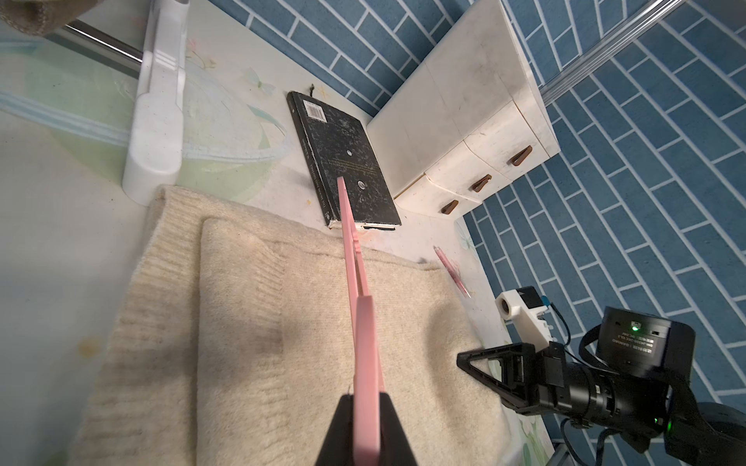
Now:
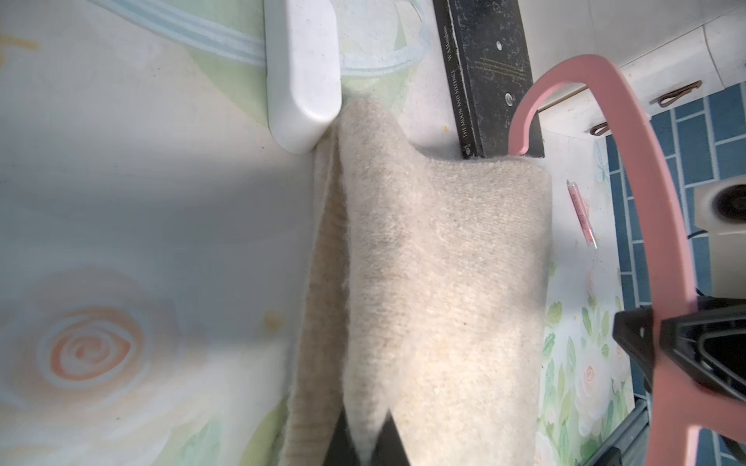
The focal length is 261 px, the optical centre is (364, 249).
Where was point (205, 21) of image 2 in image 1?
[73, 115]
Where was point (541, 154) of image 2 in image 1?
[398, 223]
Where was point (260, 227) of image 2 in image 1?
[92, 260]
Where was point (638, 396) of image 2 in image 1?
[557, 441]
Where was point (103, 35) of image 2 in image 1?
out of view
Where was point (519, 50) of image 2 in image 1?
[368, 157]
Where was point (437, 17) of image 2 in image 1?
[298, 134]
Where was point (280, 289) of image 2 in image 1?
[105, 317]
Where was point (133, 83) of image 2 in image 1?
out of view
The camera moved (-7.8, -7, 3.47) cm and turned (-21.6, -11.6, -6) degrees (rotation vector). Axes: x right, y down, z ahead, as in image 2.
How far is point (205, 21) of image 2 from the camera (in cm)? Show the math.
Match in image 1: (73, 115)
Lens distortion: small, but non-square pixels can throw off triangulation
Depth by eye ≈ 15.5 cm
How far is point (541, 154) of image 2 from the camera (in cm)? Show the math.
Match in image 1: (398, 223)
Lens distortion: small
Without the rotation = (398, 223) rotated by (21.6, 11.6, 6) degrees = (471, 117)
Disparity in x = 471 - 541 = -70 px
Pixels from centre = 471 - 364 = 107 px
Depth = (focal length · move right - pixels from centre · move ahead) / disparity = (261 · (-7.8) - 107 · 3.47) / (-70) = (-2035.8 - 371.29) / (-70) = -2407.09 / (-70) = 34.4 cm
